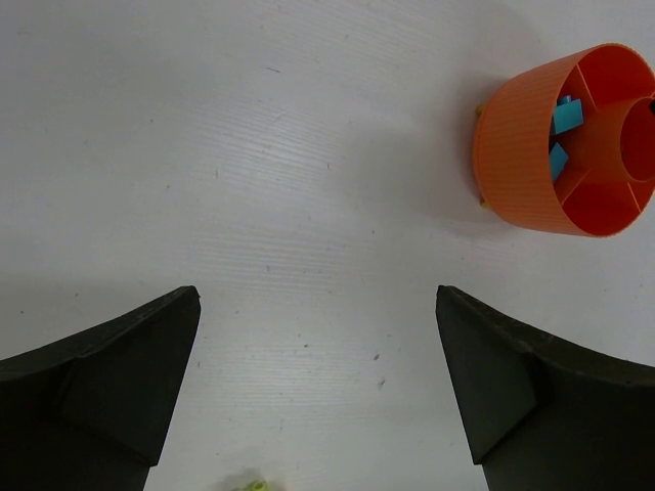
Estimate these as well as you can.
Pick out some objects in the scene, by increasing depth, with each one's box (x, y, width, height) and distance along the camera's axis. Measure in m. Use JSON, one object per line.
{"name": "blue block", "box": [551, 99, 32, 36], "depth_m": 0.295}
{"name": "orange plastic container", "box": [473, 44, 182, 193], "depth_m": 0.304}
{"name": "blue block", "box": [550, 143, 19, 38], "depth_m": 0.308}

